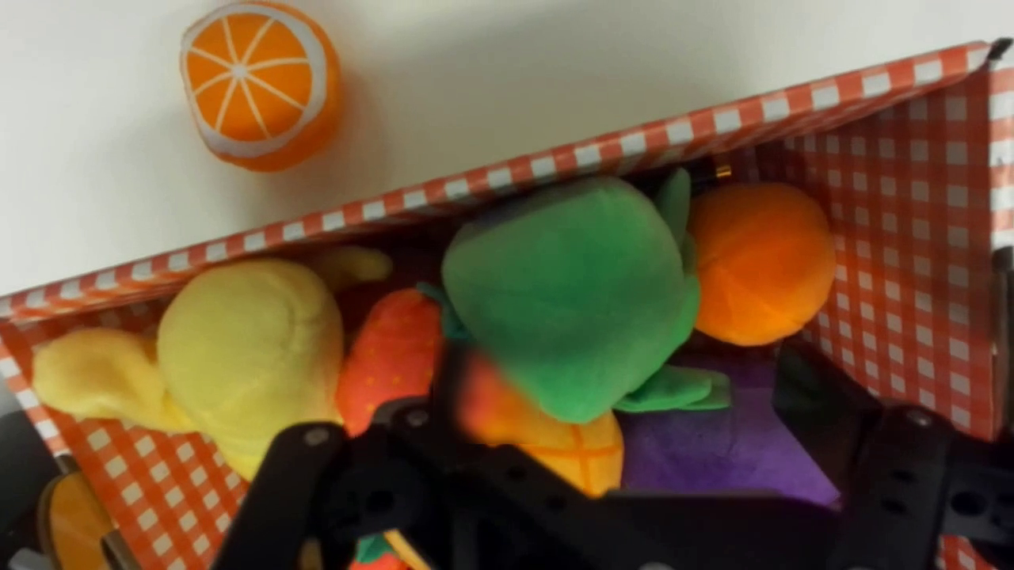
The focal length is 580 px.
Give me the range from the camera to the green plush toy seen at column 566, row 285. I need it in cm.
14.2 cm.
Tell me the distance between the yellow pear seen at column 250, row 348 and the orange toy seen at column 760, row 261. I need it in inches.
Looks like 5.9 in.
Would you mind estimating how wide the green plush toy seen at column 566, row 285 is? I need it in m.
Just about 0.057 m.
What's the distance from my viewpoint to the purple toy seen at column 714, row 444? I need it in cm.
It's about 18.5 cm away.
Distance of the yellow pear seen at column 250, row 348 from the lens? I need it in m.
About 0.146 m from the camera.
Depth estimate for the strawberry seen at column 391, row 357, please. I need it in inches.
Approximately 6.3 in.
